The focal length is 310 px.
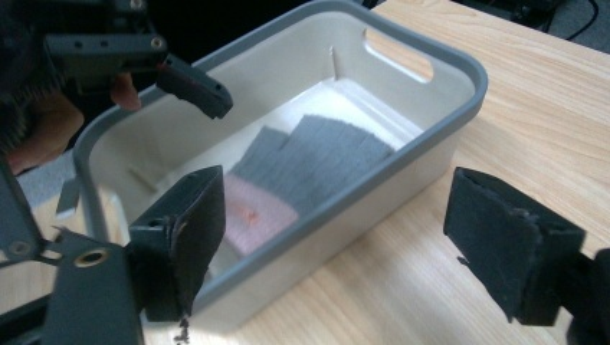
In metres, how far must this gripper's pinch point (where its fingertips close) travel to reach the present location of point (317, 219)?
0.054

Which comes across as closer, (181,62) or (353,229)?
(181,62)

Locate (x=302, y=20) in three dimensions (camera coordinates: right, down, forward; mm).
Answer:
(-1, -146, 299)

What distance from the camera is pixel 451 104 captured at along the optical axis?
9.37 inches

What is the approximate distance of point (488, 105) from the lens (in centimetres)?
29.4

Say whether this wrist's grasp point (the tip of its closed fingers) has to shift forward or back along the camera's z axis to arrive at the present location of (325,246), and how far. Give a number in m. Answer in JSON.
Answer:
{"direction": "forward", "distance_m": 0.099}

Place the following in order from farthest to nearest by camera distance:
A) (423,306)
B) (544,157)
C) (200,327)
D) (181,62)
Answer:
(544,157), (423,306), (200,327), (181,62)

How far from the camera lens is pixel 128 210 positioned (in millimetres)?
253

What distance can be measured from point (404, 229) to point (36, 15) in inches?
9.68

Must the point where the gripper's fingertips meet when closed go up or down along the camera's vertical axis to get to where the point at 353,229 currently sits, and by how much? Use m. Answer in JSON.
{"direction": "down", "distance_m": 0.031}

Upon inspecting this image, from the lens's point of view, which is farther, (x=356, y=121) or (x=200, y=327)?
(x=356, y=121)

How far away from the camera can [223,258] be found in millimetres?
251

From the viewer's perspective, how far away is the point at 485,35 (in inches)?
13.86

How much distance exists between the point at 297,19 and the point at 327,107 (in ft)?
0.293

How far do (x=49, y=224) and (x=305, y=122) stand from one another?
0.926 ft

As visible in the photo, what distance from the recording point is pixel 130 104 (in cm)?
16.1

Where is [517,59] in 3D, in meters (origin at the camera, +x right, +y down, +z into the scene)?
(0.221, -0.118, 0.320)

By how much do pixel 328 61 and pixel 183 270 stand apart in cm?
30.7

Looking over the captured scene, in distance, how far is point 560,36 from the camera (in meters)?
1.171

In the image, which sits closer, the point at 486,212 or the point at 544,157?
the point at 486,212

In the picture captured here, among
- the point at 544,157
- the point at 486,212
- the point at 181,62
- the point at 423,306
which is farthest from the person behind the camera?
the point at 544,157

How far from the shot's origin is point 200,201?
0.078m

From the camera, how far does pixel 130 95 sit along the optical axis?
160mm

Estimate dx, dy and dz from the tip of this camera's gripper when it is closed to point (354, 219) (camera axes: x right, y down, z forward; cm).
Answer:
(2.5, 2.2, 9.4)

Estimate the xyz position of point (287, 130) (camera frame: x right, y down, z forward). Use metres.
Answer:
(-0.017, -0.045, 0.323)

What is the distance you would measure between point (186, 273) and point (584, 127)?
1.080ft

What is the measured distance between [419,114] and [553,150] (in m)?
0.109
